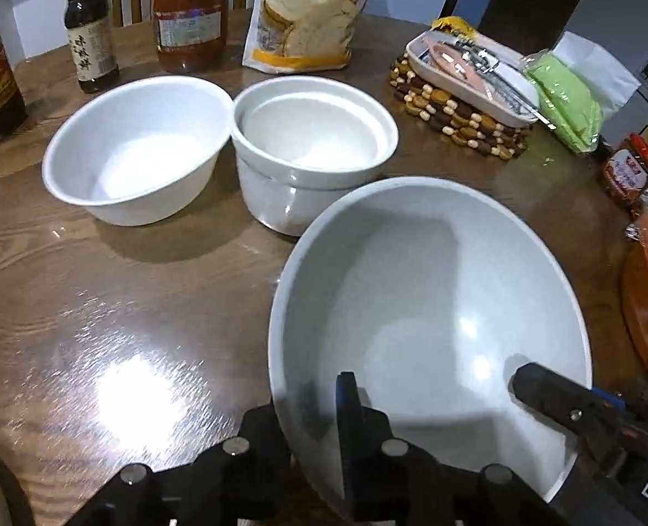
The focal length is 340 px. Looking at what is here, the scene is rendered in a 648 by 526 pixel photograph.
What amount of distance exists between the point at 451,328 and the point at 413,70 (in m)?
0.249

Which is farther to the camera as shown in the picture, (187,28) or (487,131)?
(487,131)

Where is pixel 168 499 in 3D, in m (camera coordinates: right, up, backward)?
(-0.037, -0.054, -0.058)

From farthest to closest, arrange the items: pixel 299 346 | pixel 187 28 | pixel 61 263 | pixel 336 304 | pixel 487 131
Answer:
1. pixel 487 131
2. pixel 187 28
3. pixel 61 263
4. pixel 336 304
5. pixel 299 346

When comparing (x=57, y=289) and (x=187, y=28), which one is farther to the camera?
(x=187, y=28)

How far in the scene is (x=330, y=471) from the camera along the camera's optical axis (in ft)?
0.280

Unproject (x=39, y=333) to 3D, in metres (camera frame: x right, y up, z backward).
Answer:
(-0.158, -0.034, -0.135)

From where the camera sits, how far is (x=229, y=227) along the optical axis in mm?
189

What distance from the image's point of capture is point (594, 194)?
1.022 feet

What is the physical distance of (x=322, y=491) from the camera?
79mm

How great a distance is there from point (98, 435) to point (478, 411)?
0.602ft

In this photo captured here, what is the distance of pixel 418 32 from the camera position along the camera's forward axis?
0.459 meters

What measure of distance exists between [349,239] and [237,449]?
0.086m

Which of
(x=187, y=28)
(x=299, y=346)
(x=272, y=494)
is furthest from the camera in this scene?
(x=187, y=28)

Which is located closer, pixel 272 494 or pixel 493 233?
pixel 272 494

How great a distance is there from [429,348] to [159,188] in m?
0.147

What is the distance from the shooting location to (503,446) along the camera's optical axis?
121mm

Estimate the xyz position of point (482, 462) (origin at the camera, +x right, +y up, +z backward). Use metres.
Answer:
(0.071, -0.087, -0.118)

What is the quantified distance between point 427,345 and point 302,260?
0.082 m

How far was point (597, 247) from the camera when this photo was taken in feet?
0.841

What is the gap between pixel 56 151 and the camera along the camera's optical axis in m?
0.143

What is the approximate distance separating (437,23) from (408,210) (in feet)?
1.555

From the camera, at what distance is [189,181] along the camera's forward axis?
153mm
